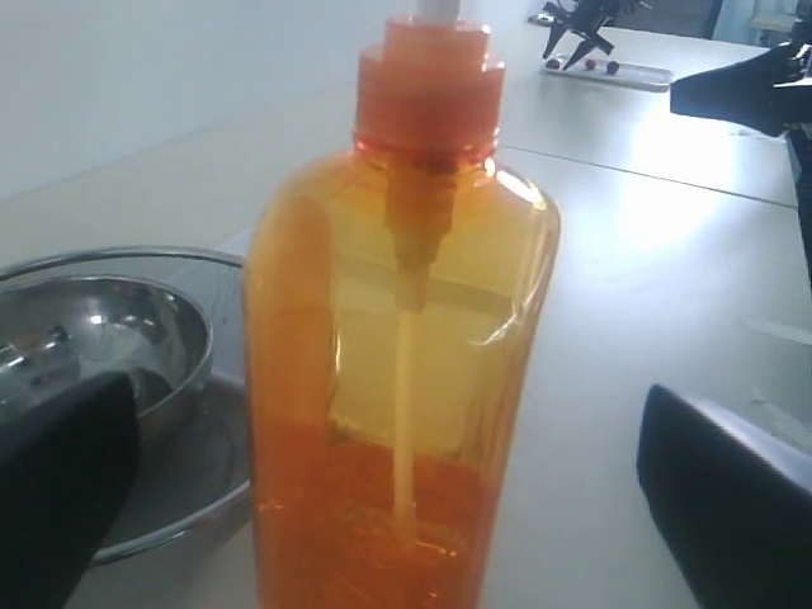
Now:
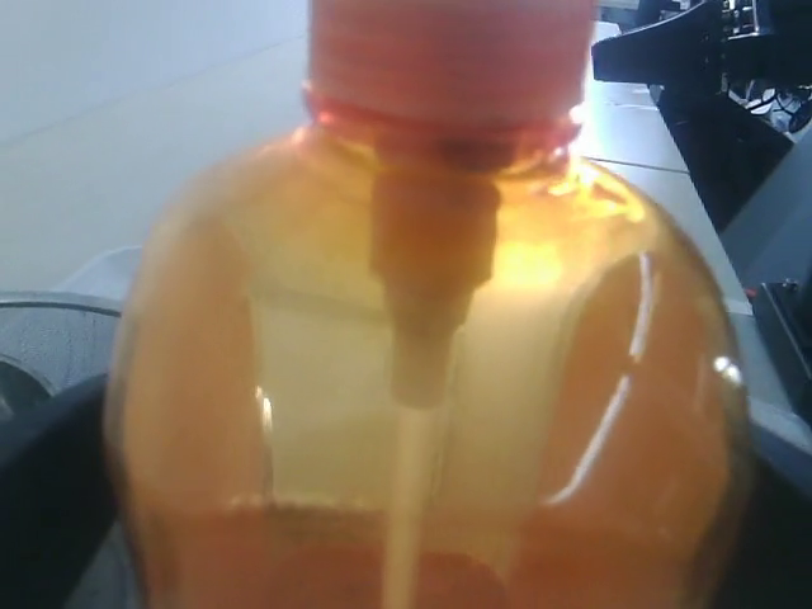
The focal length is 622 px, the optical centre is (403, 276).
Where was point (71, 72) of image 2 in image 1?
[241, 82]
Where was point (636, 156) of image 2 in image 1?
[748, 187]
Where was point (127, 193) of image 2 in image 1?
[272, 185]
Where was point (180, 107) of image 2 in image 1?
[324, 115]
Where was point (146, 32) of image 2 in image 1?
[304, 49]
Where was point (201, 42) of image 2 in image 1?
[348, 58]
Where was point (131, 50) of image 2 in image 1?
[290, 64]
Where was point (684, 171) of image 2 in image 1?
[795, 206]
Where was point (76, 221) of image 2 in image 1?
[232, 203]
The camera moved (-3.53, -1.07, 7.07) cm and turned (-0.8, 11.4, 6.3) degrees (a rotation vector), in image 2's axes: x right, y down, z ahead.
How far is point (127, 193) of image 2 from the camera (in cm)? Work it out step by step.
In image 1: (272, 185)
Lens distortion: small
Without the rotation = (272, 185) rotated by (0.8, -11.4, -6.3) degrees = (124, 193)
Parallax in x = 124 - 127 = -3 px, too small to triangulate
Depth by eye ≈ 52.5 cm
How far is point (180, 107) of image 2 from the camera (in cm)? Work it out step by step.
In image 1: (324, 115)
Lens distortion: small
Without the rotation = (324, 115) rotated by (0.8, -11.4, -6.3) degrees = (174, 115)
Parallax in y = 115 - 107 = 8 px, too small to triangulate
Depth by eye ≈ 73.5 cm
